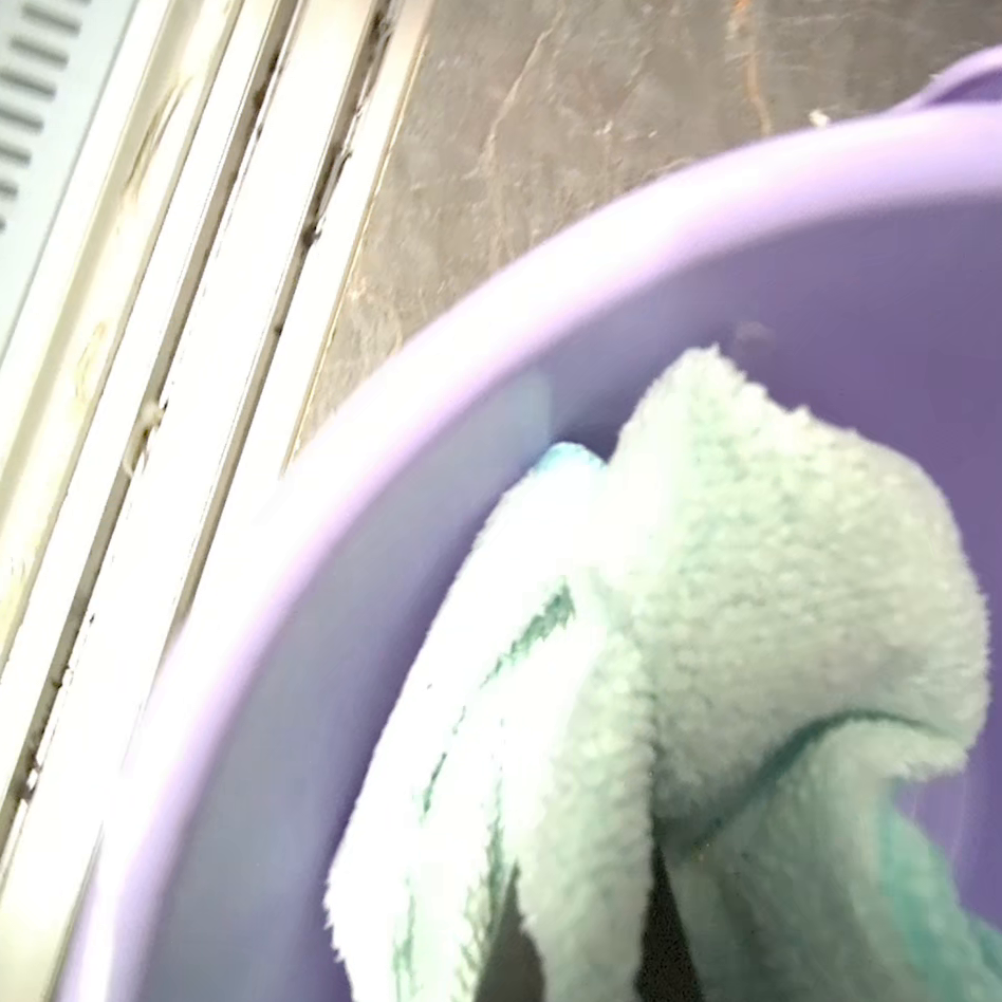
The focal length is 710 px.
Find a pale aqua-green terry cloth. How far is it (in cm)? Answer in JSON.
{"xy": [642, 618], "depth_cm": 7.7}
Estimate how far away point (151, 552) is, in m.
0.240
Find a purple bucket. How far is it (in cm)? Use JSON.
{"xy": [945, 236], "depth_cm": 7.8}
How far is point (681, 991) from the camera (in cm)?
6.6
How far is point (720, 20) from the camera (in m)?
0.288
